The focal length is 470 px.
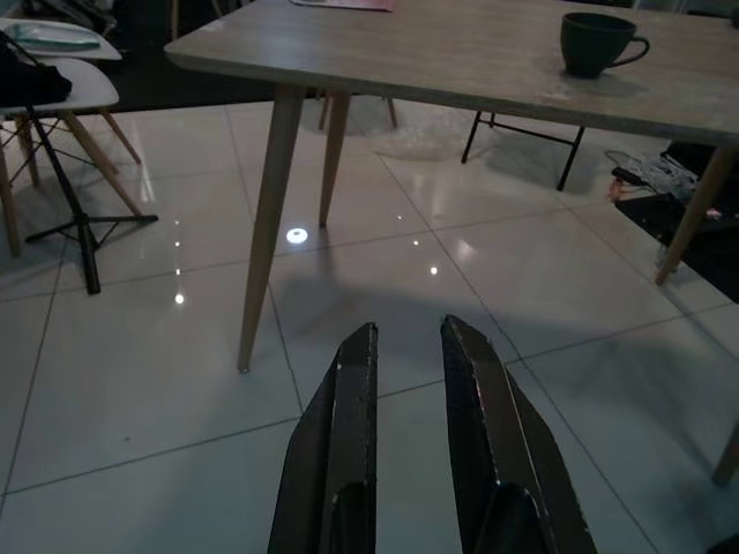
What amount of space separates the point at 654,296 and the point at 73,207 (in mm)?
1540

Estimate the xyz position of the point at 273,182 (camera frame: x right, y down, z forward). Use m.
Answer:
(-0.163, -0.157, 0.765)

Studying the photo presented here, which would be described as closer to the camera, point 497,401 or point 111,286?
point 497,401

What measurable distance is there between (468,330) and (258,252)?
0.771 meters

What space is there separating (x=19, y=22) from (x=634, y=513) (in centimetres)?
196.2

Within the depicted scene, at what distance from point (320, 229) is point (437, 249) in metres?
0.344

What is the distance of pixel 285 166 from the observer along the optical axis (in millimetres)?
759

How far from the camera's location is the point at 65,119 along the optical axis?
1.168 metres

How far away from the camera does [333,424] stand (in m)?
0.074

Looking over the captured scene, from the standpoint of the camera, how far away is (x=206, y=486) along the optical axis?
828 mm

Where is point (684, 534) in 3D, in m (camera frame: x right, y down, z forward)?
(0.535, 0.440, 0.826)

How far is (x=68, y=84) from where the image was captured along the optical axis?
1.139 metres

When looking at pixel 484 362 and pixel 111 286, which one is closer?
pixel 484 362

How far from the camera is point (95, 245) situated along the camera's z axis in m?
1.259

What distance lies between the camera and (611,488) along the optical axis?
2.864 ft

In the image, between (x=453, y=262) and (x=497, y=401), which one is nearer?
(x=497, y=401)

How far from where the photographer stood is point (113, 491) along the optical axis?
81.5 cm
